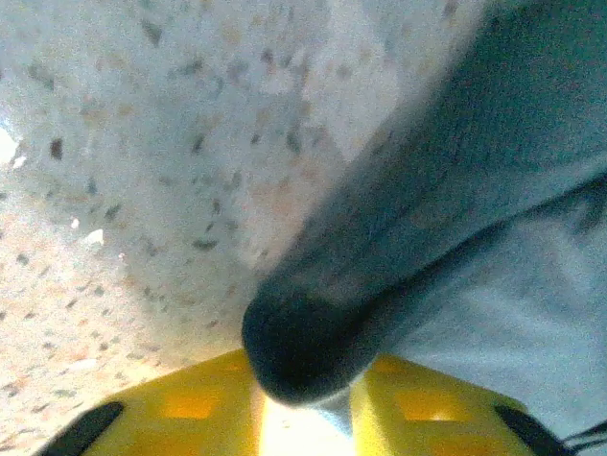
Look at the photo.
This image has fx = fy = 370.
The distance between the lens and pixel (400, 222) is 77 mm.
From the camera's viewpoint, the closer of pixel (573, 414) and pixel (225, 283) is pixel (225, 283).
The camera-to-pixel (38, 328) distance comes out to 74 mm.
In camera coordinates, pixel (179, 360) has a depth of 87 mm.
